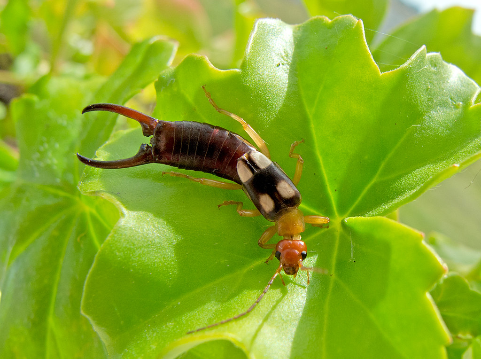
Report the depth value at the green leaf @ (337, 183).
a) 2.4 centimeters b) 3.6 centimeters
b) 3.6 centimeters
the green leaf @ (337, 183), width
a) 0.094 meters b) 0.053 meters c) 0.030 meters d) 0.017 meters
c) 0.030 meters
